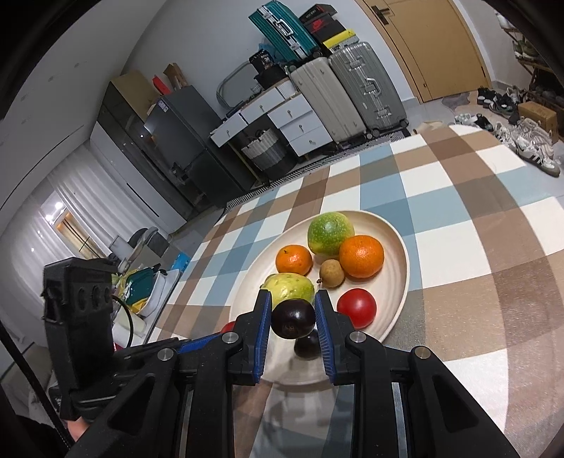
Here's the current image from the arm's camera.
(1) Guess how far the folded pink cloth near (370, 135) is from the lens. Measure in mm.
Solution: I don't see any folded pink cloth in this image.
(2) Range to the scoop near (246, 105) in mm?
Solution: I can't find the scoop in this picture.
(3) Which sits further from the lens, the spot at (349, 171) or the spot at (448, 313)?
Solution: The spot at (349, 171) is the farther one.
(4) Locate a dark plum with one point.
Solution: (293, 318)
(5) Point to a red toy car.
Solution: I can't answer that: there isn't a red toy car in the photo.
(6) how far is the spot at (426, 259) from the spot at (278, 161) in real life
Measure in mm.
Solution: It's about 2112 mm.
